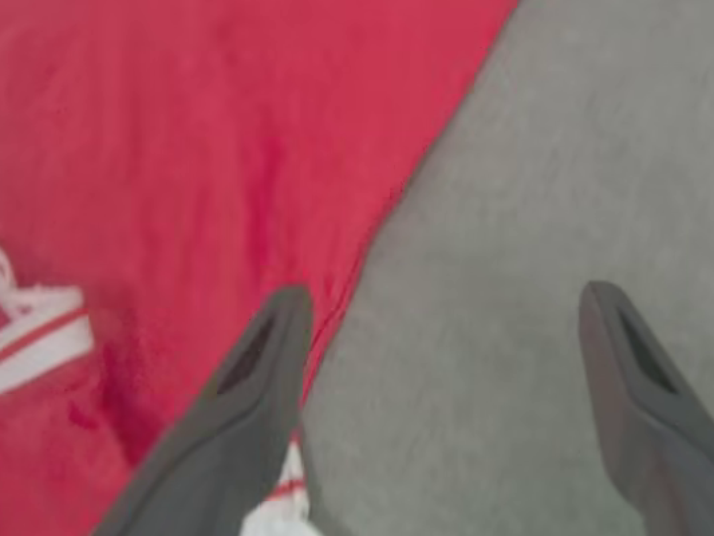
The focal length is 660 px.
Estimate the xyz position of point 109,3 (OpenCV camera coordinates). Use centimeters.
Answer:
(-10.3, -11.0, 27.8)

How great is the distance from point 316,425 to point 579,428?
7.8 centimetres

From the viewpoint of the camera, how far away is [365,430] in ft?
0.682

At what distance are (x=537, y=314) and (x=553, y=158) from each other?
0.051 meters

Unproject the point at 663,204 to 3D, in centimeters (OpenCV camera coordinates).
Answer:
(9.6, -1.9, 19.8)

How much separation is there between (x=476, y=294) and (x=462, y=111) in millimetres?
64

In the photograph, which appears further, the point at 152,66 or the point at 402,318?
the point at 152,66

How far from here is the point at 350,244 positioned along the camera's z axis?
218mm

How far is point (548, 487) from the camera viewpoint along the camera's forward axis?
191mm

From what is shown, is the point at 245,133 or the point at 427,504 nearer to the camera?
the point at 427,504

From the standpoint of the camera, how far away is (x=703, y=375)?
0.185m

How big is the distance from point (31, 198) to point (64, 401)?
81mm

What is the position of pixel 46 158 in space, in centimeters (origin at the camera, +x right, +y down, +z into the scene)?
(-11.5, -4.1, 25.9)

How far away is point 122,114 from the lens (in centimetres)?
25.5

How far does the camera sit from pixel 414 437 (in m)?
0.203

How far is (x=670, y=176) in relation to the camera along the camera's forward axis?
20.0 centimetres

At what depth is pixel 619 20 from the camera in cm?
22.0

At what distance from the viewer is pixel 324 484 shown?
209mm

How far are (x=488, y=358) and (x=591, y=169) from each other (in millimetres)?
69
